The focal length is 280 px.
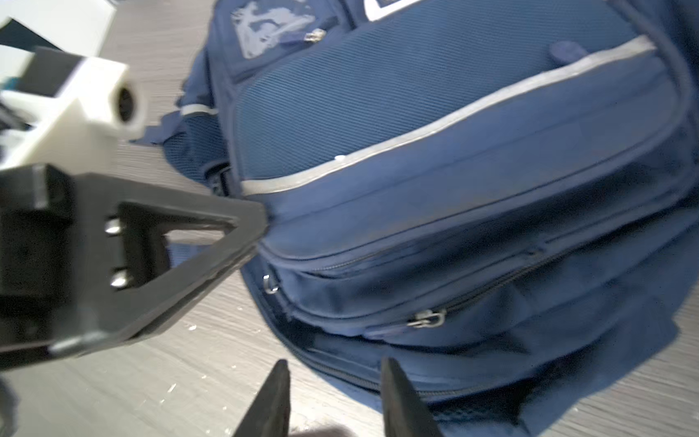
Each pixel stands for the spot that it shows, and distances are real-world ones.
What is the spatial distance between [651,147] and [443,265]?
107mm

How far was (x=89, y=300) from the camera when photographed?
9.8 centimetres

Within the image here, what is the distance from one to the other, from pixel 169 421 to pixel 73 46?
25.07 inches

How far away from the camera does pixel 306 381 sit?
0.237 metres

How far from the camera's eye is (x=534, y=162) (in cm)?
13.7

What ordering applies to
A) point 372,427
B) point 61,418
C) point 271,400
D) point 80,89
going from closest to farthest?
point 271,400 → point 80,89 → point 372,427 → point 61,418

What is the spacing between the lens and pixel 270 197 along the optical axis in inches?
5.98

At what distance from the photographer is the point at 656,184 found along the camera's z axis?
14.3 cm

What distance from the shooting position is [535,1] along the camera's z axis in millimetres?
169

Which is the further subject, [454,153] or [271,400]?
[454,153]

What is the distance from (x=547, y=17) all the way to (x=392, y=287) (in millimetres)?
173

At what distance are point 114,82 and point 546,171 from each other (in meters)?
0.217

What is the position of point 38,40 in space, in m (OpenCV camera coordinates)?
(-0.540, -0.292, 0.455)

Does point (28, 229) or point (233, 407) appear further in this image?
point (233, 407)

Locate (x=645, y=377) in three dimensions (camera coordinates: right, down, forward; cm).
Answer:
(17.6, 8.8, 17.2)

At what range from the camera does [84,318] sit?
0.096 metres

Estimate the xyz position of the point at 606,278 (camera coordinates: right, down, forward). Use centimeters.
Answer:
(12.9, 2.8, 14.4)

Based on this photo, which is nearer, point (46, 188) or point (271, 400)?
point (271, 400)

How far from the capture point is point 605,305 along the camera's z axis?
5.73 inches

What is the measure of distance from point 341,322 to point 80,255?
0.378 feet

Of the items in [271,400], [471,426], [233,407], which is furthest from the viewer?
[233,407]

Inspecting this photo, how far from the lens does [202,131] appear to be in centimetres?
26.7

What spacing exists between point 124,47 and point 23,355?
0.599m
